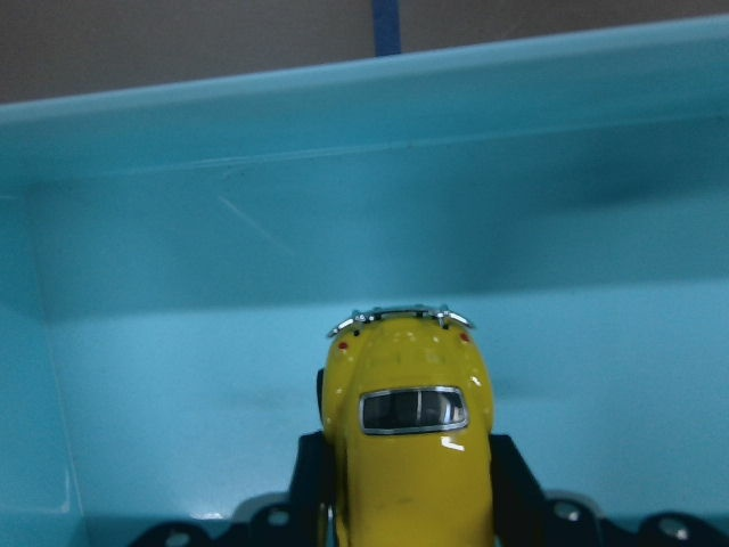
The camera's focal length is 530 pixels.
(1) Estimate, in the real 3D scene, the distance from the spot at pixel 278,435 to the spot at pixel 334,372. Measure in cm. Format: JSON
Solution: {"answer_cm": 10.5}
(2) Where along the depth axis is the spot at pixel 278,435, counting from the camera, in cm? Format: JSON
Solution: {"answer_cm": 23.2}
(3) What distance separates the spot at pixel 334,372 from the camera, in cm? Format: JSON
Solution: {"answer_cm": 14.3}
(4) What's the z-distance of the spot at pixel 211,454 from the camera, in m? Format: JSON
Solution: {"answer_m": 0.238}
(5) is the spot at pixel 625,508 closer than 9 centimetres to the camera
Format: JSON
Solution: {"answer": false}
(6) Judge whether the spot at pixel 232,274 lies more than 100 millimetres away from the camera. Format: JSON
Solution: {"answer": true}
